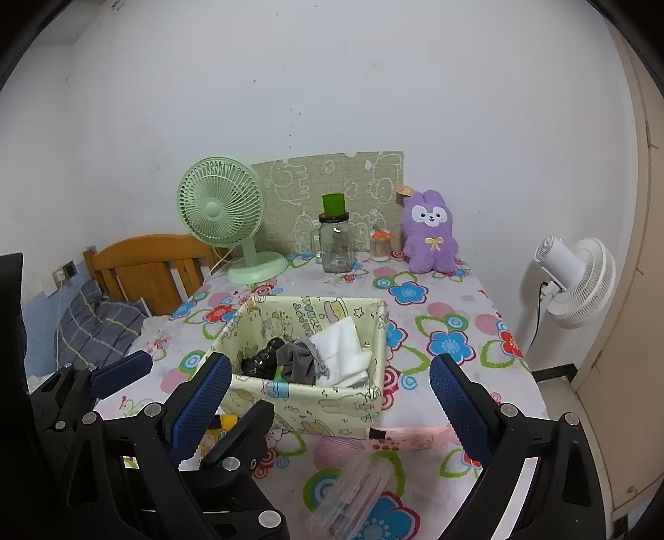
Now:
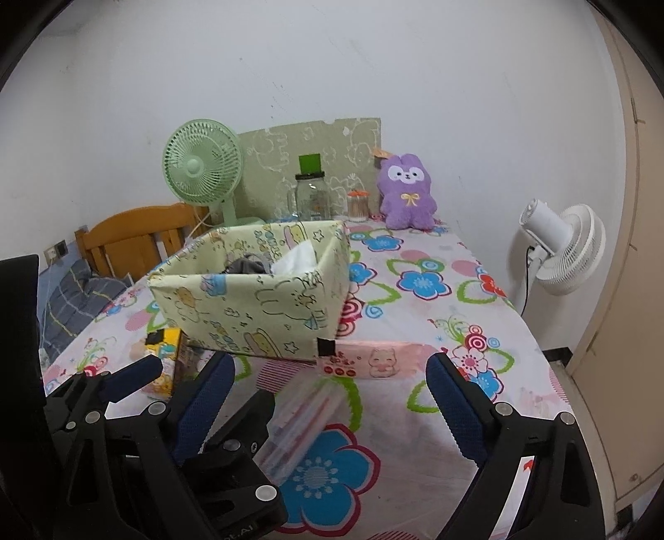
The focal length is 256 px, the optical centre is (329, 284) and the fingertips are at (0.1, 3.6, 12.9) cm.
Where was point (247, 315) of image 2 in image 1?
[307, 412]
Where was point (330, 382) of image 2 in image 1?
[380, 460]
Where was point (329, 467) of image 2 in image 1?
[383, 524]
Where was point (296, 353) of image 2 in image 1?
[348, 435]
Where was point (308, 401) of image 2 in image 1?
[366, 481]
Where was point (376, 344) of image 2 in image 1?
[418, 431]
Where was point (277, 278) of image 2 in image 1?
[340, 391]
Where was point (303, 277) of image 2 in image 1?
[366, 393]
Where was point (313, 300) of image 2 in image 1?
[372, 407]
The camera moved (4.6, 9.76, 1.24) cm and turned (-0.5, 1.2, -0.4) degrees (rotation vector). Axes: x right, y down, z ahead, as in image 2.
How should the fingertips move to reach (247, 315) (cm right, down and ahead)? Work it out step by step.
In image 1: (307, 412)
Lens distortion: too large to triangulate
Estimated depth ≈ 22.3 cm
Right of the camera ≈ -7.5 cm
Down from the camera ≈ 2.8 cm
From the fingertips = (right, down, depth) - fingertips = (-7.5, 2.8, 22.3) - (0.1, 3.6, 12.9) = (-7.6, -0.8, 9.4) cm
Would the fingertips close on that exact spot? no
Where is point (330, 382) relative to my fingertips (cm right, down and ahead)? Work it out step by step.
In image 1: (380, 460)
Lens distortion: too large to triangulate
Estimated depth ≈ 19.5 cm
Right of the camera ≈ 0.1 cm
Down from the camera ≈ 7.8 cm
From the fingertips = (right, down, depth) - fingertips = (0.1, 7.8, 19.5) - (0.1, 3.6, 12.9) = (0.0, 4.2, 6.6) cm
Would the fingertips close on that exact spot? no
